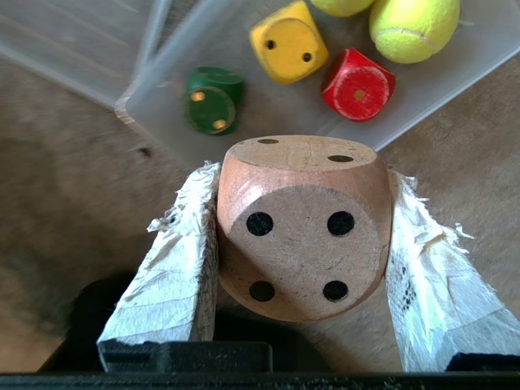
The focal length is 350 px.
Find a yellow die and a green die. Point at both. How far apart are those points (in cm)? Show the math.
Yellow die: at (286, 41), depth ~ 28.0 cm
Green die: at (214, 84), depth ~ 30.7 cm
Difference in the image plane ~ 6.8 cm
Depth difference = 30.7 - 28.0 = 2.7 cm
Straight-line distance = sqrt(difference in the image plane**2 + depth difference**2) = sqrt(6.8**2 + 2.7**2) = 7.3 cm
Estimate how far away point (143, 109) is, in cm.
37.8
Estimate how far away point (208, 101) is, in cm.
31.2
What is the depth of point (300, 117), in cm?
36.7
